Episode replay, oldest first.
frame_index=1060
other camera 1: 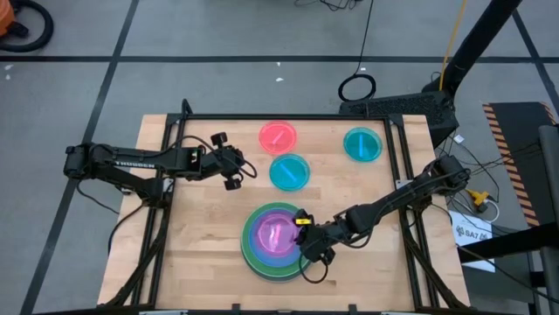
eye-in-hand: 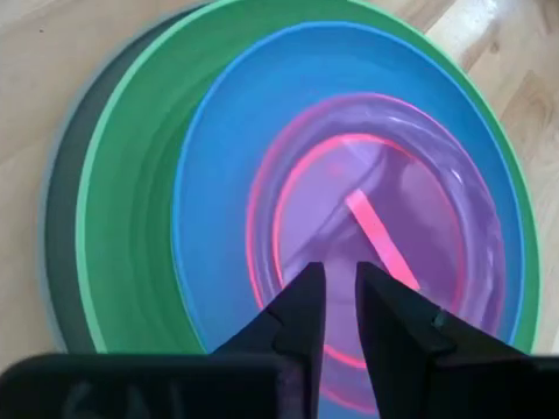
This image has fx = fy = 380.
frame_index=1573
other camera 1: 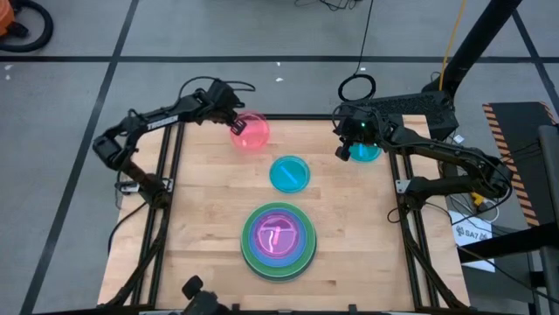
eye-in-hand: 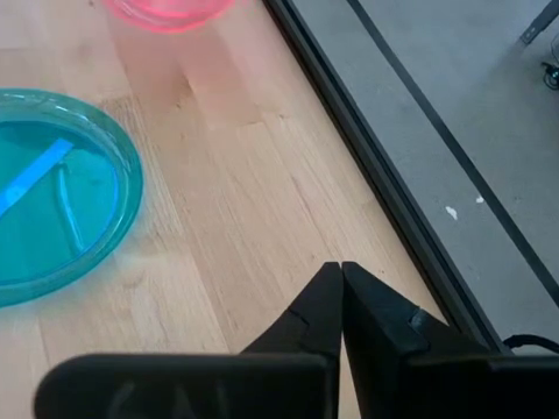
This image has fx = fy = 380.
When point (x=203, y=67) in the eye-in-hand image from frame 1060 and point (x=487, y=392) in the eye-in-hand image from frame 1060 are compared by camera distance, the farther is point (x=203, y=67) in the eye-in-hand image from frame 1060.
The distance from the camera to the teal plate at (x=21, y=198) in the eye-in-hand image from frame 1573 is 25.7 centimetres.
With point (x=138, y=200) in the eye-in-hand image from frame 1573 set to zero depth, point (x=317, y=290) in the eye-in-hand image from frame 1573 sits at -18.5 centimetres.
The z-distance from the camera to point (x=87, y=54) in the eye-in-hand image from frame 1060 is 19.1 centimetres.
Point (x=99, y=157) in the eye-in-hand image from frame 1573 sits 28.3 centimetres from the camera.
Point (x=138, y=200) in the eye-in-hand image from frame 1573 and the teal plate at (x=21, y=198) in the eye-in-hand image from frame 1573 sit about 7.3 centimetres from each other.
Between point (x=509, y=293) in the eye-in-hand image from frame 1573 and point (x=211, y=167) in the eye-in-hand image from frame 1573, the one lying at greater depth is point (x=509, y=293) in the eye-in-hand image from frame 1573.
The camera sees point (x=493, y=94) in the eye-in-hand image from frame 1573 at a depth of 197.8 centimetres.
